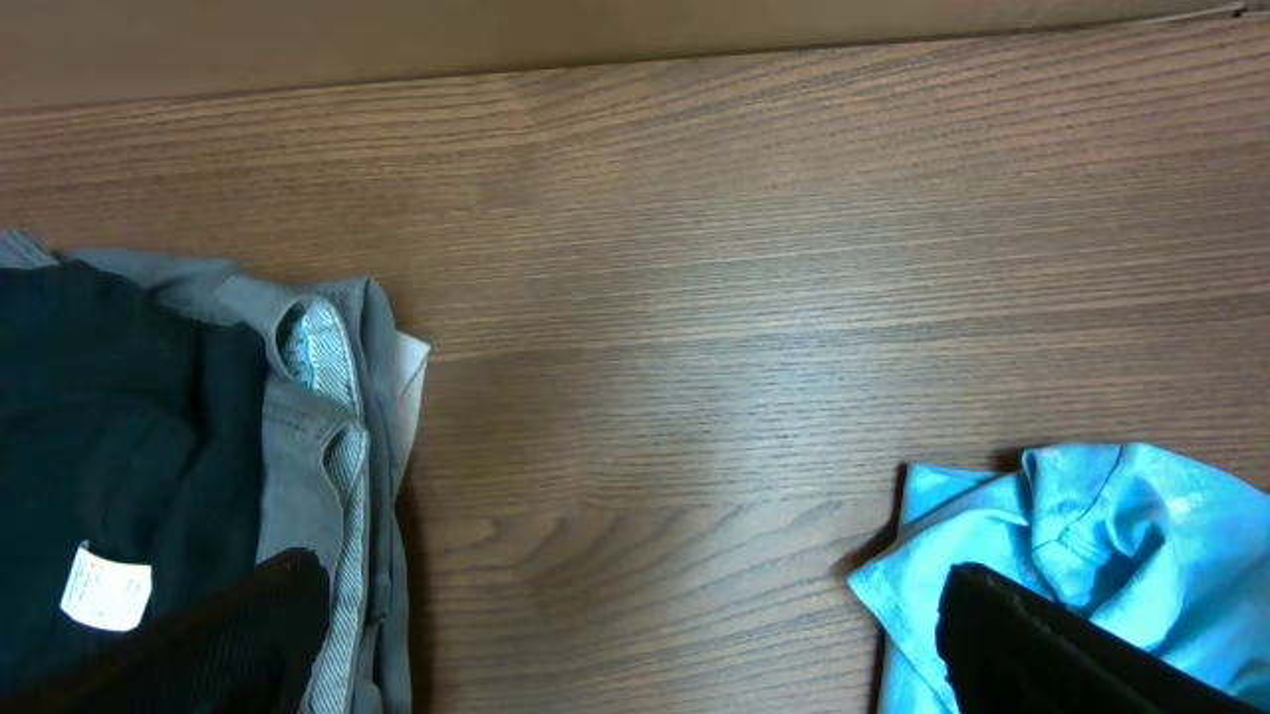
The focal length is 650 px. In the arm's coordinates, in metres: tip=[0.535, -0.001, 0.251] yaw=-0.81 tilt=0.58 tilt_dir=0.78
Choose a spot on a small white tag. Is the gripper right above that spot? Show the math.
Small white tag: pixel (108, 586)
Where the gripper would land: (640, 482)
Offset right in the image ≈ -0.208 m
Offset up in the image ≈ -0.037 m
Image right, in the arm's axes = (cos(yaw), sin(yaw)) = (cos(-0.81), sin(-0.81)) = (0.689, -0.724)
Image up, in the arm's axes = (-sin(yaw), cos(yaw)) = (0.724, 0.689)
Move = offset right × image right + offset up × image up = -0.208 × (0.689, -0.724) + (-0.037) × (0.724, 0.689) = (-0.170, 0.125) m
Target = tip + move = (0.535, -0.001) + (-0.170, 0.125) = (0.365, 0.124) m
Distance to move = √((-0.170)² + 0.125²) = 0.211 m
Lined up (within 0.02 m)? 0.211 ≥ 0.02, so no
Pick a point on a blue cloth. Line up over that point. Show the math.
Blue cloth: pixel (1126, 528)
Where the gripper would land: (640, 482)
Offset right in the image ≈ 0.240 m
Offset up in the image ≈ -0.019 m
Image right, in the arm's axes = (cos(yaw), sin(yaw)) = (cos(-0.81), sin(-0.81)) = (0.689, -0.724)
Image up, in the arm's axes = (-sin(yaw), cos(yaw)) = (0.724, 0.689)
Move = offset right × image right + offset up × image up = 0.240 × (0.689, -0.724) + (-0.019) × (0.724, 0.689) = (0.152, -0.187) m
Target = tip + move = (0.535, -0.001) + (0.152, -0.187) = (0.687, -0.188) m
Distance to move = √(0.152² + (-0.187)²) = 0.241 m
Lined up before moving (within 0.02 m)? 0.241 ≥ 0.02, so no
